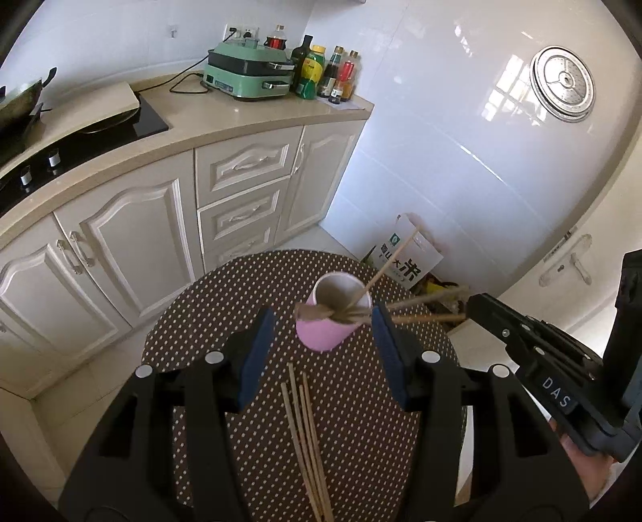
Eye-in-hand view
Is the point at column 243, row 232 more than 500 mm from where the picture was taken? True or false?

True

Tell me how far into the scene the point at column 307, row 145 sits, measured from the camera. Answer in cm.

88.3 cm

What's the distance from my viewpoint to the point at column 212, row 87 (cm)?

73.8 cm

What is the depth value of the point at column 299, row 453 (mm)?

247 mm

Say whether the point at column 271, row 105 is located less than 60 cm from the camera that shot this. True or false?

False

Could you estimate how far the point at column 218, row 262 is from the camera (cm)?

97.9 cm

